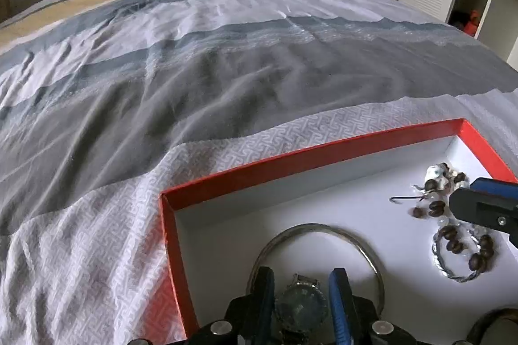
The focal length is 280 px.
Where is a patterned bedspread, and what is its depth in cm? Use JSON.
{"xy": [140, 83], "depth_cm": 22.7}
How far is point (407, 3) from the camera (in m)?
1.189
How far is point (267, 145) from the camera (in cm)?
18.1
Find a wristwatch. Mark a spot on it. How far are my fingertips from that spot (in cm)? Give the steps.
Where the fingertips would meet: at (299, 276), depth ~ 13.1 cm
Wristwatch: at (301, 304), depth ~ 11.7 cm
Ahead = object depth - fingertip depth = 11.7 - 13.1 = -1.4 cm
Right of the fingertips ~ 0.1 cm
Down from the fingertips ~ 1.0 cm
Straight-line distance = sqrt(ahead**2 + right**2 + down**2) = sqrt((-1.4)**2 + 0.1**2 + 1.0**2) = 1.7 cm
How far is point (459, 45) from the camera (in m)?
0.392
